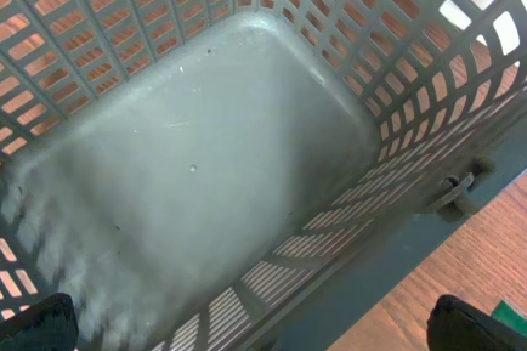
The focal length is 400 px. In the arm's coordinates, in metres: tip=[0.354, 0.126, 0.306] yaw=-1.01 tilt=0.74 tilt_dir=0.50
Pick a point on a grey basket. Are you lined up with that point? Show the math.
Grey basket: at (352, 81)
Where the gripper would land if lowered straight down: (229, 299)
Gap right in the image: about 0.122 m
Gap up in the image: about 0.219 m
Image right, in the arm's axes = (cos(yaw), sin(yaw)) = (cos(-1.01), sin(-1.01)) = (0.532, -0.847)
Image up, in the arm's axes = (-sin(yaw), cos(yaw)) = (0.847, 0.532)
Move = gap right * image right + gap up * image up = 0.122 * (0.532, -0.847) + 0.219 * (0.847, 0.532) = (0.250, 0.013) m
New position = tip + move = (0.354, 0.126) + (0.250, 0.013) = (0.604, 0.139) m
Length of the move = sqrt(0.250^2 + 0.013^2) = 0.250 m
Lined up (within 0.02 m)? 0.250 >= 0.02, so no
